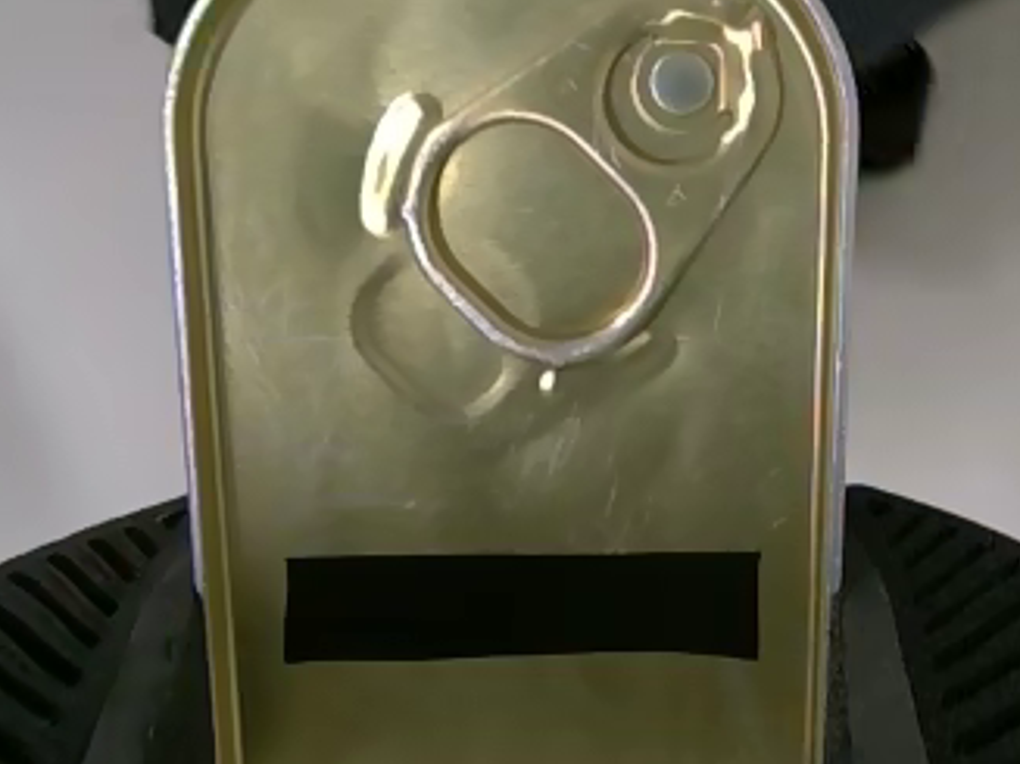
> please estimate depth for the black strip
Measure in m. Format: JSON
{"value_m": 0.101}
> What's the span of the black strip along its longest direction? Measure in m. Format: JSON
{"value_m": 0.039}
